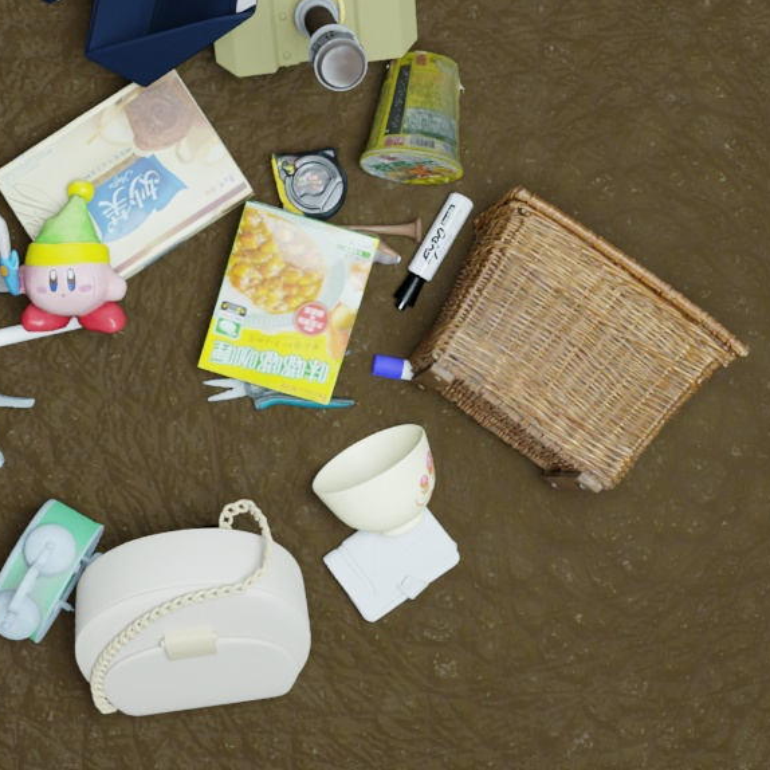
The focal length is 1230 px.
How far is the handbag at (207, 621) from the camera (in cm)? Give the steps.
Edge pixels: (74, 608), (308, 608)
Actual size ~ 21.5 cm
Apparent size = 308 - 74 = 234 px
Depth = focal length * actual size / apparent size = 1230 * 21.5 / 234 = 113.0 cm
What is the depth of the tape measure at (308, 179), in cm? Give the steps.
Edge pixels: (274, 182), (346, 182)
Actual size ~ 7.1 cm
Apparent size = 346 - 274 = 72 px
Depth = focal length * actual size / apparent size = 1230 * 7.1 / 72 = 121.3 cm
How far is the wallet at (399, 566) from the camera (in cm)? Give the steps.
Edge pixels: (346, 593), (441, 525)
Actual size ~ 11.4 cm
Apparent size = sqrt((441 - 346)**2 + (593 - 525)**2) = 117 px
Depth = focal length * actual size / apparent size = 1230 * 11.4 / 117 = 119.8 cm
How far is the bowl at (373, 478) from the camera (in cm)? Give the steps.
Edge pixels: (312, 481), (435, 481)
Actual size ~ 11.7 cm
Apparent size = 435 - 312 = 123 px
Depth = focal length * actual size / apparent size = 1230 * 11.7 / 123 = 117.0 cm
